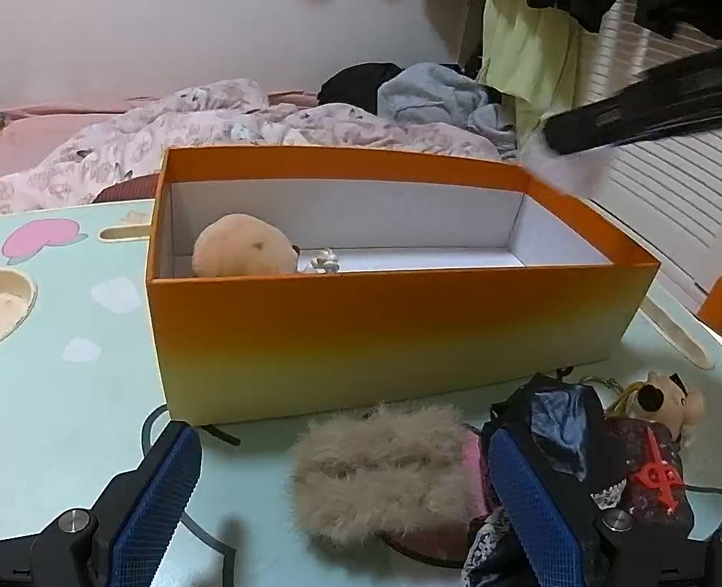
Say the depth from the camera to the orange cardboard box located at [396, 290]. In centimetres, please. 14.1 cm
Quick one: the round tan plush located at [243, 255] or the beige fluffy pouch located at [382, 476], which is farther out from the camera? the round tan plush
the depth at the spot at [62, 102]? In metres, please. 1.223 m
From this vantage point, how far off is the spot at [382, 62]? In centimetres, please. 129.8 cm
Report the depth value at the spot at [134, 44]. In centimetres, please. 119.0 cm
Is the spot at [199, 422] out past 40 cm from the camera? no
